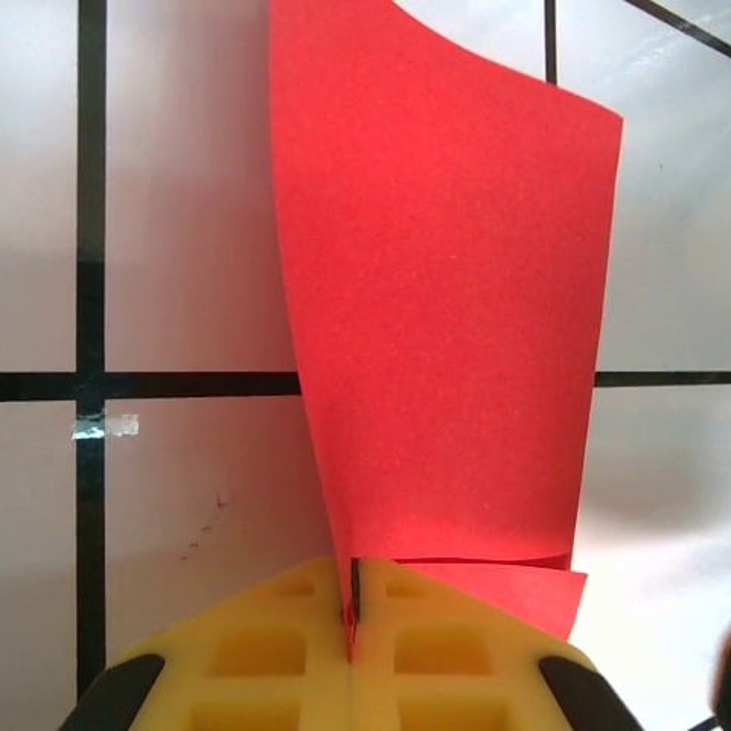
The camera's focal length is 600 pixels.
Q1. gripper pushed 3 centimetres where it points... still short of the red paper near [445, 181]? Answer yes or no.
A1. Yes

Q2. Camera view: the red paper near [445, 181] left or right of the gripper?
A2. Right

